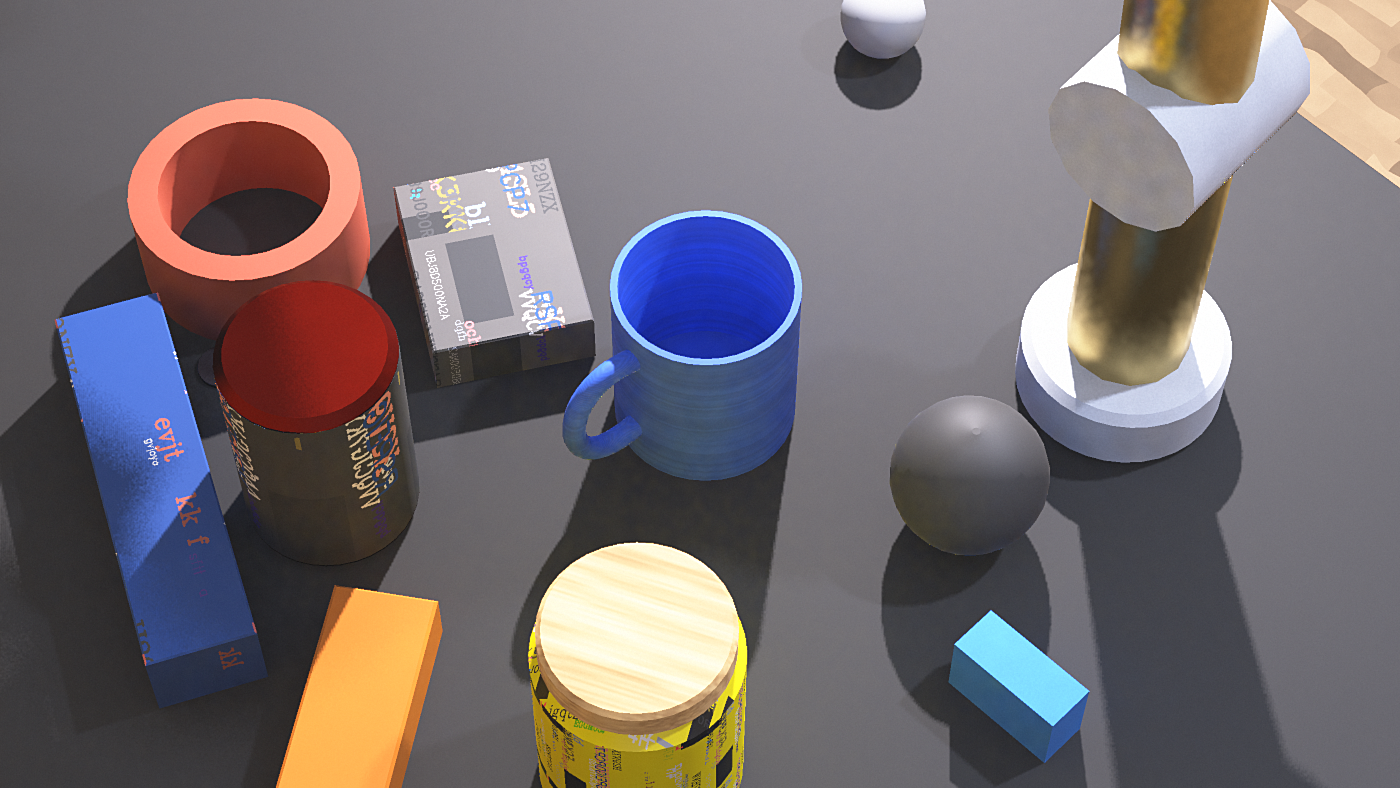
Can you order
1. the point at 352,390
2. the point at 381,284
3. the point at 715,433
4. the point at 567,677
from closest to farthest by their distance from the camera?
the point at 567,677, the point at 352,390, the point at 715,433, the point at 381,284

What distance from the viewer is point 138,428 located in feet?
3.858

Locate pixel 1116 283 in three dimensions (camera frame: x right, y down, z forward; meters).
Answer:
(0.170, -0.045, 1.141)

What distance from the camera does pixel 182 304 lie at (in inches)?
48.59

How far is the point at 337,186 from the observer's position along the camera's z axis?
1.236 metres

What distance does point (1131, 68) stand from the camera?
1.045 m

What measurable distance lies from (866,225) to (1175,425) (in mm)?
182

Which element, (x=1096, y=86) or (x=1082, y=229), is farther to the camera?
(x=1082, y=229)

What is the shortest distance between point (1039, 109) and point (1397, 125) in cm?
125.7

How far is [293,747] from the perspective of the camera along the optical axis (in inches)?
43.44

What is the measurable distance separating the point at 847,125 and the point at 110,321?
35.5cm

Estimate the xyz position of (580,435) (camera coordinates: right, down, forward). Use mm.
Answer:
(-49, 17, 1159)

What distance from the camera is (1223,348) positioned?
3.950 ft

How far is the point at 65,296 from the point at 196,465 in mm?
143

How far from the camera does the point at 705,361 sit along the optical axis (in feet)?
3.726

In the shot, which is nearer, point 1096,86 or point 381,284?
point 1096,86

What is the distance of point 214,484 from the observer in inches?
47.43
